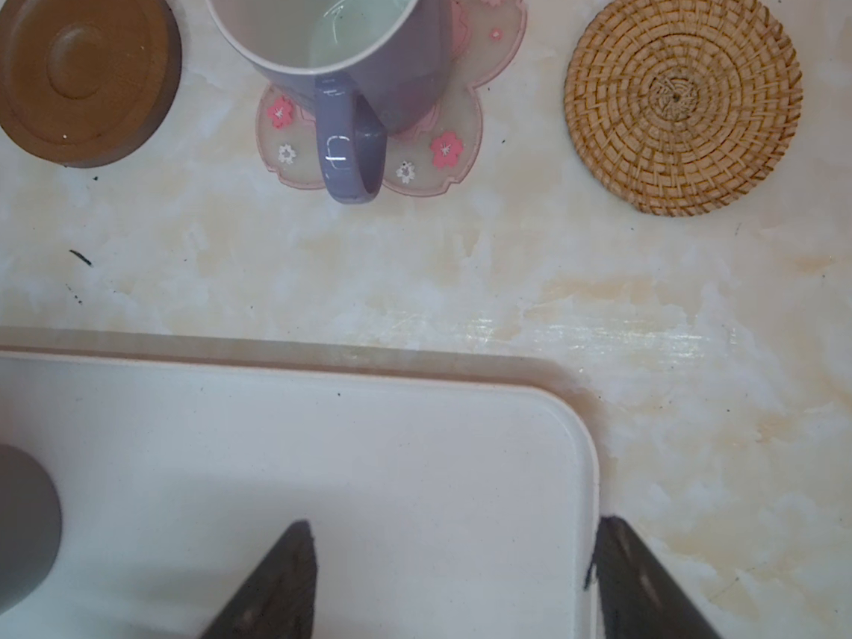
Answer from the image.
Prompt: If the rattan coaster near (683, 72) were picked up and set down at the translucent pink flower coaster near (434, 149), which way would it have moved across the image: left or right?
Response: Left.

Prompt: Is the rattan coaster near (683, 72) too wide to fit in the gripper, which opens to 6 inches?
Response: No.

